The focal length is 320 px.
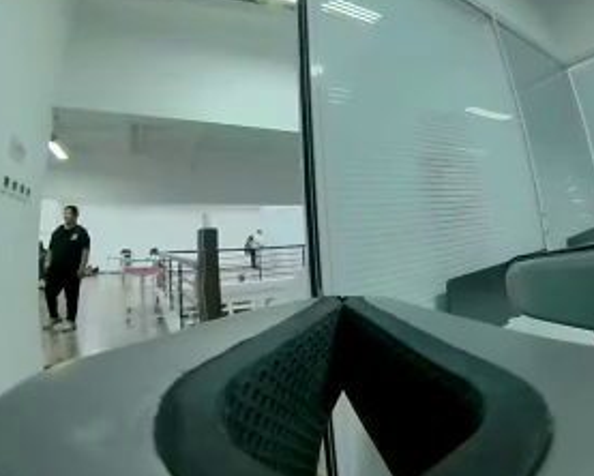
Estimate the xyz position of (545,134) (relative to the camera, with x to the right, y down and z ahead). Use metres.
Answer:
(1.497, -0.542, 1.550)

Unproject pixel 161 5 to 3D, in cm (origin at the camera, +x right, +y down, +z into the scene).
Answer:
(-130.4, -200.4, 233.9)

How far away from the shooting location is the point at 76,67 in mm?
2089

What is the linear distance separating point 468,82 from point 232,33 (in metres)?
2.368

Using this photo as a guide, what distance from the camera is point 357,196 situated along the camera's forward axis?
2.995 feet

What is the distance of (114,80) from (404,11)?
90.17 inches

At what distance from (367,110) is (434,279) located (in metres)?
0.599

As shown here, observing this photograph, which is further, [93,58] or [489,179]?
[93,58]

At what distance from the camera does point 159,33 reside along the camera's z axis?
2354 millimetres

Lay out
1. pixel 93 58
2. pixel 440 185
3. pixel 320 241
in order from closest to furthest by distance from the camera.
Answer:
pixel 320 241 → pixel 440 185 → pixel 93 58

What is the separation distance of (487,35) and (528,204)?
0.968 m

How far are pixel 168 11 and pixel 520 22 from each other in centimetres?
296.4

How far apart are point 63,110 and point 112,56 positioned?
0.588 meters

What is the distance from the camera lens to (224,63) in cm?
262.7

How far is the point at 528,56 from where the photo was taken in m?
1.595

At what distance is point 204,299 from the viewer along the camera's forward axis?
2.305 metres

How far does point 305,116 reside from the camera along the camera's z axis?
85.8 cm

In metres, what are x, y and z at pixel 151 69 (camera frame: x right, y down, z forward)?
(-1.262, -1.326, 2.358)

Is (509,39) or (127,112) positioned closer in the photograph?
(509,39)

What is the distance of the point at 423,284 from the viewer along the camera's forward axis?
1.017 meters

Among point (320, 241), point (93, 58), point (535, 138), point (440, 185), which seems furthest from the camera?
point (93, 58)

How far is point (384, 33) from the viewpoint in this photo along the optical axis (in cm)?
99.6

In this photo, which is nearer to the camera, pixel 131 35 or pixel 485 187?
pixel 485 187
